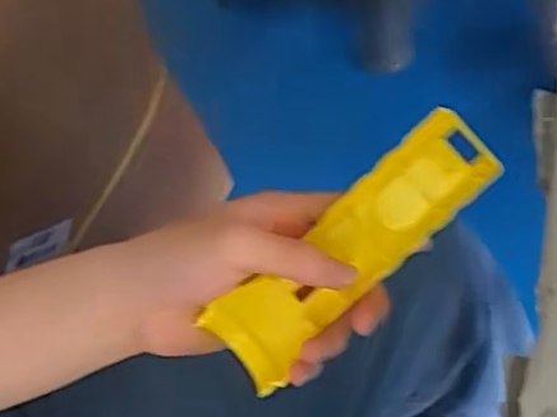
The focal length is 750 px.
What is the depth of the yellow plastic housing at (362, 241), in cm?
37.2
